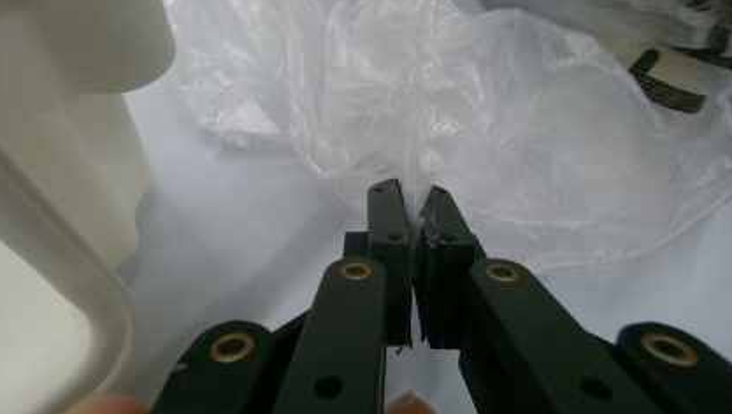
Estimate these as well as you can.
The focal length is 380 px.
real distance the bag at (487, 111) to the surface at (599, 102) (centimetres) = 5.6
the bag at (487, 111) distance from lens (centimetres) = 14.8
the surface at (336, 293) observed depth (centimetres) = 6.4
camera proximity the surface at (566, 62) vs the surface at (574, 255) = surface at (574, 255)
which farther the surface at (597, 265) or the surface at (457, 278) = surface at (597, 265)
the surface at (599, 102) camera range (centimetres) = 16.3
